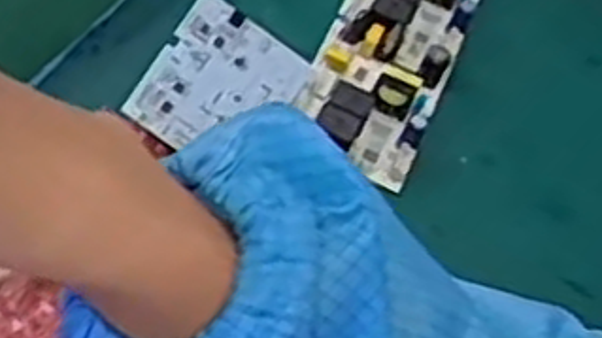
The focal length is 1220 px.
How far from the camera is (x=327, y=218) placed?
33.5 cm

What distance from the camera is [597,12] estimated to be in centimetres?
65.9

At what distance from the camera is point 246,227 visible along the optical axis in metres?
0.324

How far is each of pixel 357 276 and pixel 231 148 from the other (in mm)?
49

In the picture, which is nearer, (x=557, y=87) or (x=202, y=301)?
(x=202, y=301)

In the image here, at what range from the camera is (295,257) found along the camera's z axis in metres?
0.322

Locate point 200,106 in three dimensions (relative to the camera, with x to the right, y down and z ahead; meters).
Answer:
(-0.044, -0.028, 0.536)

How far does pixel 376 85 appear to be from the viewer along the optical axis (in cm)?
57.4

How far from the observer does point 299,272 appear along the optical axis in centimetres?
32.1

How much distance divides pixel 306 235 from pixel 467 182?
25.9cm

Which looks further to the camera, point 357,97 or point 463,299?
point 357,97

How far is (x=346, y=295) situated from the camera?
0.332m

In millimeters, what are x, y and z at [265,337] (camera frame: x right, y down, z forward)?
(-9, 43, 314)

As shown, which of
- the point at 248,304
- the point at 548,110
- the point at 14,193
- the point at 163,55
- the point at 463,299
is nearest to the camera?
the point at 14,193

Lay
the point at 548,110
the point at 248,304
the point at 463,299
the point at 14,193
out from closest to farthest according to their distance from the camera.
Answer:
the point at 14,193
the point at 248,304
the point at 463,299
the point at 548,110

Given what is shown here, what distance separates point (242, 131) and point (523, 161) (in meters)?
0.288

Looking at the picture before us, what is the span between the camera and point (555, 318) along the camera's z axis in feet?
1.321

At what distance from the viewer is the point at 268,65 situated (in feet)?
1.841

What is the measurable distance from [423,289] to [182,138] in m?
0.187

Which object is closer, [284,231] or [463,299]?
[284,231]

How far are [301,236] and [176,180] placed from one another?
0.125 ft

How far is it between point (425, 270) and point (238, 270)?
0.078 m

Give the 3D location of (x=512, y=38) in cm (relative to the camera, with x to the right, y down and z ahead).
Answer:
(10.8, -6.6, 62.2)
